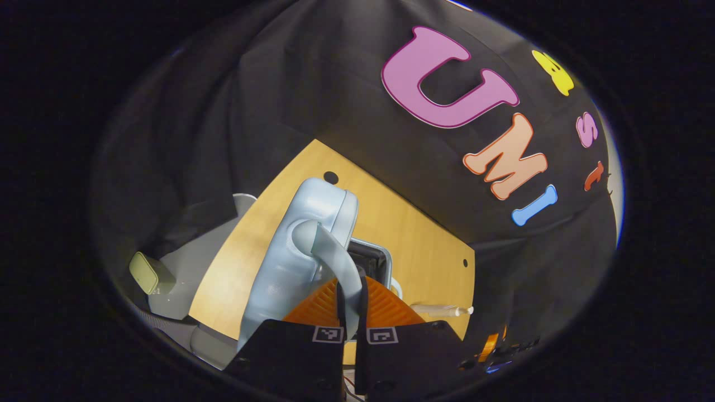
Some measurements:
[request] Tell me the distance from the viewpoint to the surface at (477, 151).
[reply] 43.7 centimetres
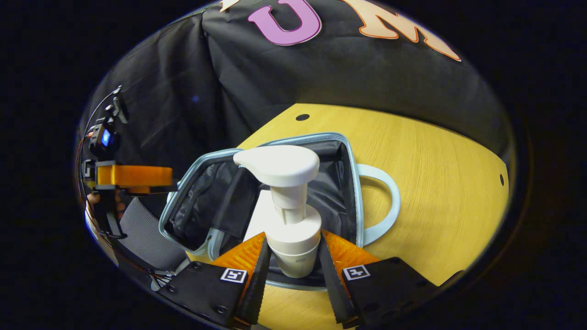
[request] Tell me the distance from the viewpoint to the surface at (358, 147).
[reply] 37.4 centimetres
